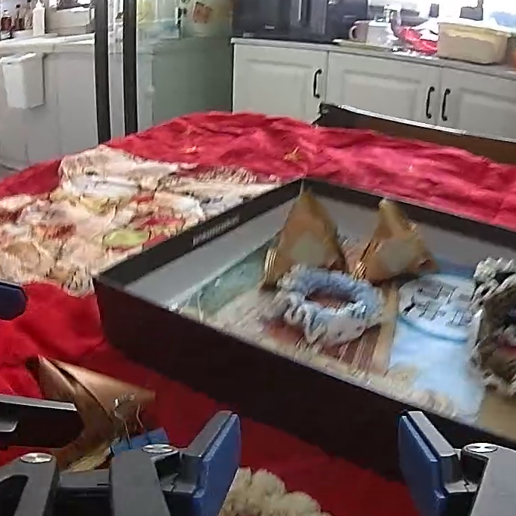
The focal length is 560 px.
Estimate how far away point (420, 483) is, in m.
0.109
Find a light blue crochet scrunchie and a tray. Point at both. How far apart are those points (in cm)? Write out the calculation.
Light blue crochet scrunchie: pixel (325, 325), depth ≈ 29.5 cm
Tray: pixel (325, 406), depth ≈ 22.6 cm
Offset in the image plane ≈ 2.9 cm
Depth offset = 29.5 - 22.6 = 6.9 cm
Straight-line distance = √(offset in the image plane² + depth offset²) = √(2.9² + 6.9²) = 7.5 cm
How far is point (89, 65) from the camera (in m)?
2.312
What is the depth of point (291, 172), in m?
0.576
